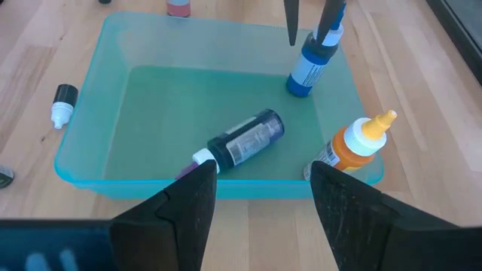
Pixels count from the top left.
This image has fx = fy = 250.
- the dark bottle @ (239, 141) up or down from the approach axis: down
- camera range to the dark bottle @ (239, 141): 24.3 centimetres
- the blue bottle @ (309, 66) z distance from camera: 27.7 centimetres
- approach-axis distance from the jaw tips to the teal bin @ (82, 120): 9.3 centimetres
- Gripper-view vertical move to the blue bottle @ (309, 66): up
